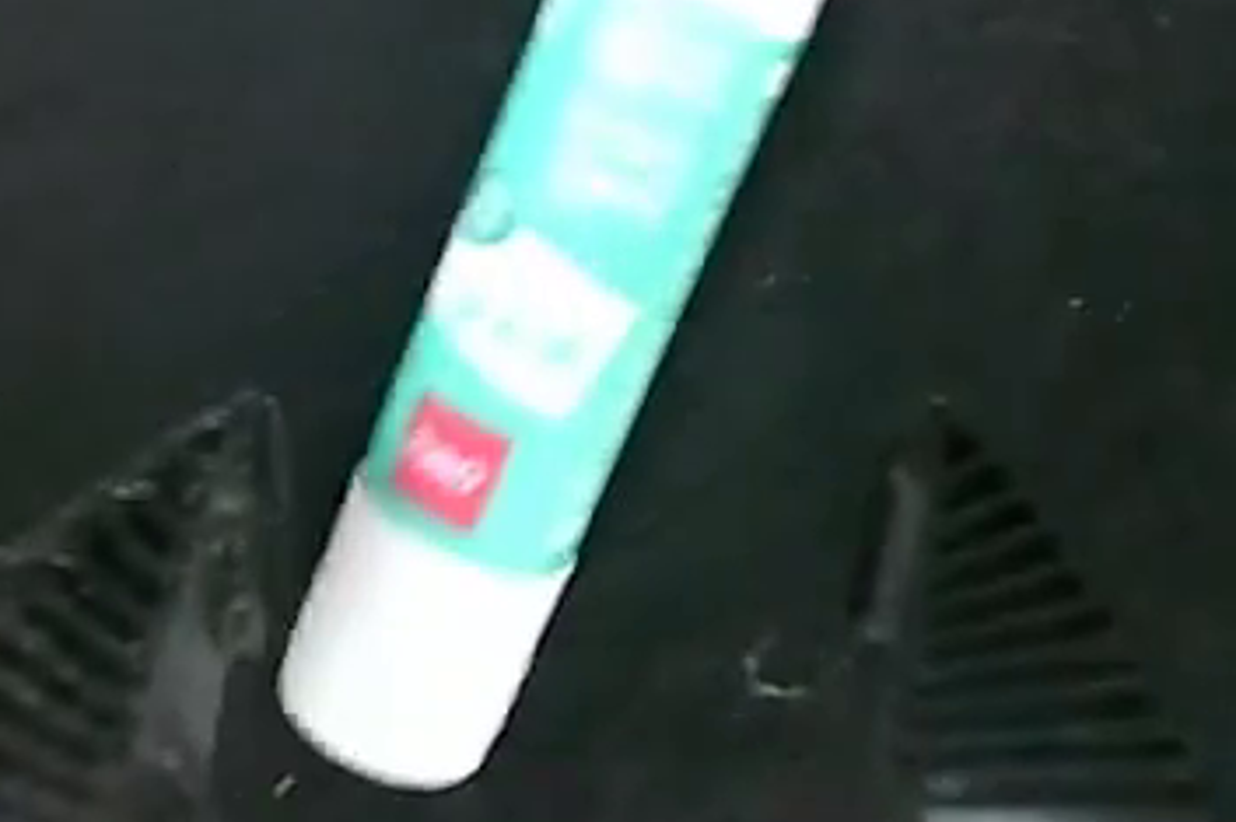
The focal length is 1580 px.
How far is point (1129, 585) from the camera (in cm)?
15.8
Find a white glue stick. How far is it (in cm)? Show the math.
Position in the image: (565, 285)
Opposite edges: (449, 247), (666, 345)
Size in the image = sqrt((666 - 449)^2 + (345 - 247)^2) = 238 px
Real size: about 2.0 cm
Distance = focal length * real size / size in the image = 1580 * 2.0 / 238 = 13.3 cm
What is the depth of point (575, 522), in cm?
13.7
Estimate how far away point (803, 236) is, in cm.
14.7
